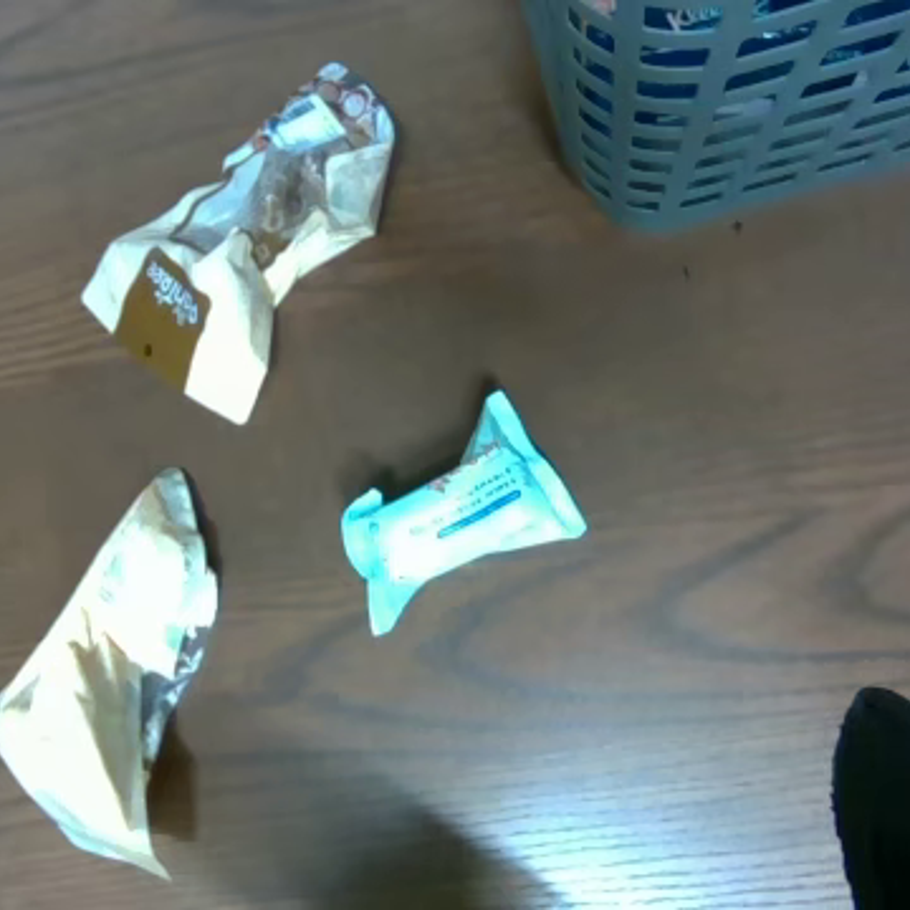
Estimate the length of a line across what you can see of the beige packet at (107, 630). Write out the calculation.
Physical span ~ 17.9 cm
Endpoints: (70, 839), (130, 505)
Span in the image = sqrt((130 - 70)**2 + (839 - 505)**2) = 339 px
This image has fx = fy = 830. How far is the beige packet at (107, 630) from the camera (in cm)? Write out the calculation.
Depth = focal length * physical span / span in the image = 830 * 17.9 / 339 = 43.8 cm
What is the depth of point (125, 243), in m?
0.518
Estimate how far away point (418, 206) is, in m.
0.503
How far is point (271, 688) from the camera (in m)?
0.463
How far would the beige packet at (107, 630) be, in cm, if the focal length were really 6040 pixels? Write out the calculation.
Depth = focal length * physical span / span in the image = 6040 * 17.9 / 339 = 318.9 cm
